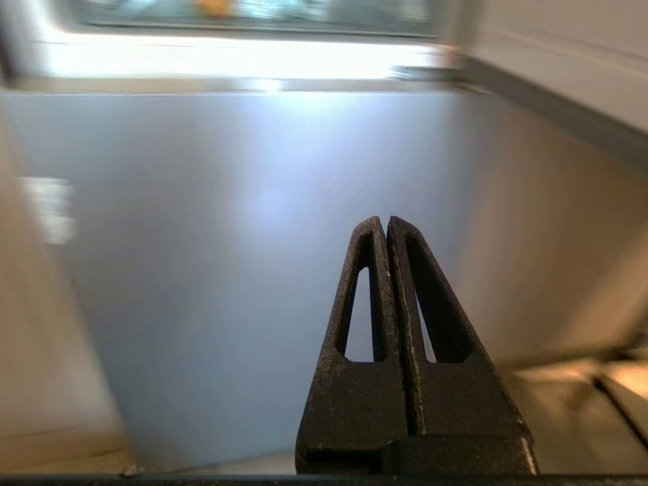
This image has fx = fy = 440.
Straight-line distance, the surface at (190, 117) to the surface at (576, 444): 116 centimetres.
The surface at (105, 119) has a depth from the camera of 54 centimetres.
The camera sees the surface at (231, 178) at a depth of 62 centimetres.
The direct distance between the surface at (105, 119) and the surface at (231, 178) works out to 17 centimetres.
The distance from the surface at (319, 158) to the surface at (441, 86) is 21 centimetres.
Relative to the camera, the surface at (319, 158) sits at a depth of 64 centimetres.
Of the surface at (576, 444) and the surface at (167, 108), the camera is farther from the surface at (576, 444).
